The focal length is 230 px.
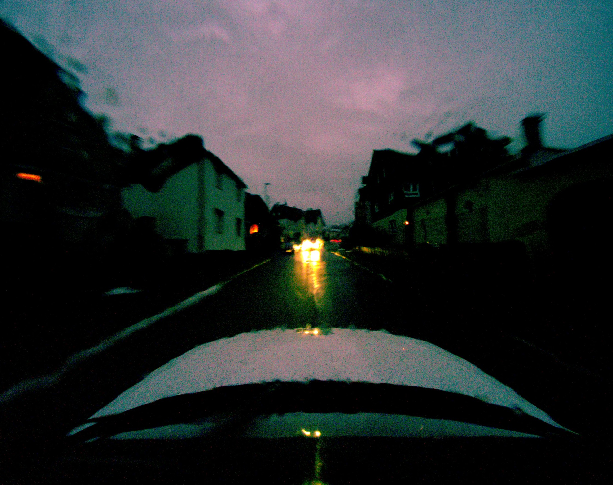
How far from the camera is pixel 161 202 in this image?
41.7 feet

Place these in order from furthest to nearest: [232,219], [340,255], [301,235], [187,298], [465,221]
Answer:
[301,235], [340,255], [232,219], [465,221], [187,298]

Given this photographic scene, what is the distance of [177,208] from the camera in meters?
12.2

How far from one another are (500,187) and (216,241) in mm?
13030

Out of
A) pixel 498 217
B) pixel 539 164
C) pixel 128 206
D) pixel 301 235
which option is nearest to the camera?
pixel 539 164

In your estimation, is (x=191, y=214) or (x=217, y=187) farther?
(x=217, y=187)

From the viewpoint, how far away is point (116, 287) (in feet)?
22.7

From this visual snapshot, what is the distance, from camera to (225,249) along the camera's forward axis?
44.9 feet

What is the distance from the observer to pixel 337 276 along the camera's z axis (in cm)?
1008

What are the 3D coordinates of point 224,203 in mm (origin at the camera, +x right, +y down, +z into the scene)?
(-5221, -2269, 13937)

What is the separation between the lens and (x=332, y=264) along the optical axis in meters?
15.1

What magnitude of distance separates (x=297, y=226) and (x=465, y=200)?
56.0 metres

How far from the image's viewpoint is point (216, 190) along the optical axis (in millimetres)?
12842

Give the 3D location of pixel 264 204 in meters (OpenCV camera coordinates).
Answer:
(-7.38, -5.79, 36.85)

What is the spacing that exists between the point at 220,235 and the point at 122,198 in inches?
188

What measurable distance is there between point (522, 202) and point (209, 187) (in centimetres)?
1292

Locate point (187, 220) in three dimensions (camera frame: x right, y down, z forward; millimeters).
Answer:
(-6394, -1051, 11918)

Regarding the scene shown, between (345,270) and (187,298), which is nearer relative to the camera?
(187,298)

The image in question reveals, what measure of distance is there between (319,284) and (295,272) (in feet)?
11.7

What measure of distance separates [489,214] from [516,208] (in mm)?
1889

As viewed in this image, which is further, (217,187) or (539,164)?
(217,187)

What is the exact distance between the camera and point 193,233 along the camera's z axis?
11750mm

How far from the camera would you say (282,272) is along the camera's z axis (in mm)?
11176
